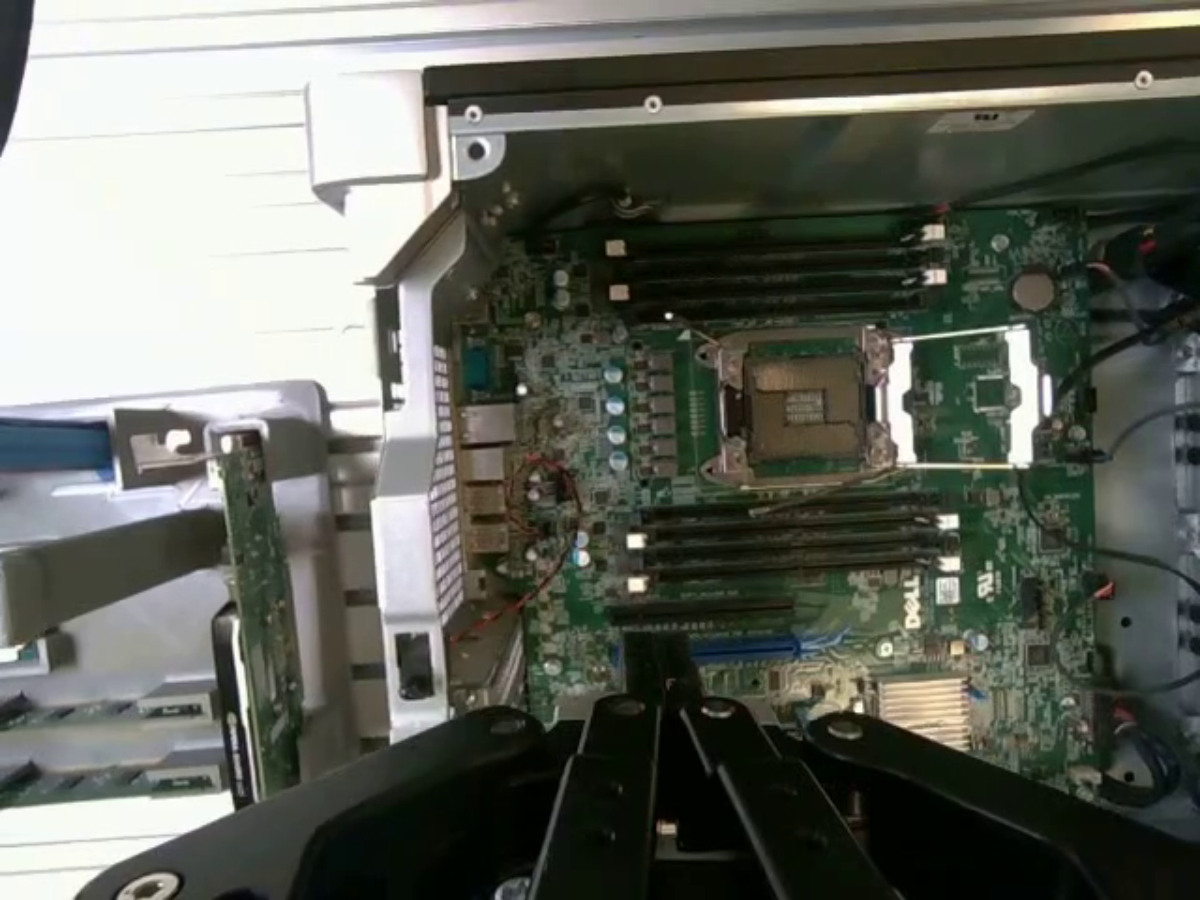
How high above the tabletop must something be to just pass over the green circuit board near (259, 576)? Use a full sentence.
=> The top of the green circuit board near (259, 576) is 7.9 centimeters above the tabletop.
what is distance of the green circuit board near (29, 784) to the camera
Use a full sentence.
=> The estimated depth of the green circuit board near (29, 784) from the camera is 37.1 centimeters.
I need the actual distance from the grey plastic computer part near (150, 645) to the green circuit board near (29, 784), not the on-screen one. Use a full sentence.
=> A string stretched from the grey plastic computer part near (150, 645) to the green circuit board near (29, 784) would measure 9.1 centimeters.
